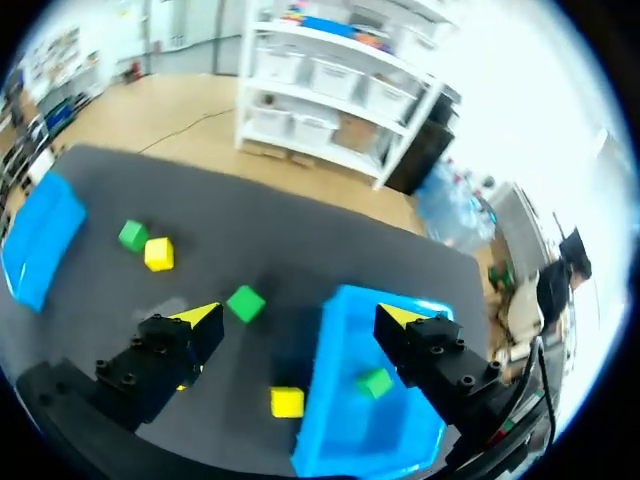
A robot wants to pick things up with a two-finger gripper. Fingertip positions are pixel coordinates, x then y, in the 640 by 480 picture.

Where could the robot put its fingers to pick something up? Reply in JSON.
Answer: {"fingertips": [[367, 405], [379, 360]]}

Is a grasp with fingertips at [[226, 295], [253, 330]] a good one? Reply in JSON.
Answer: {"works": true}

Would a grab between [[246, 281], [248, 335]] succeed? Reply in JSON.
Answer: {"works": true}

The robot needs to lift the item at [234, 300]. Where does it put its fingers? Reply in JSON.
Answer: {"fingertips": [[229, 292], [263, 322]]}

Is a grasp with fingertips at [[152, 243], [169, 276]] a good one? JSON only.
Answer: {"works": true}

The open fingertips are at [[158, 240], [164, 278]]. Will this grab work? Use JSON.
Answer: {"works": true}

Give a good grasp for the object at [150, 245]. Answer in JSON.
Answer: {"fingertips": [[145, 270], [176, 241]]}

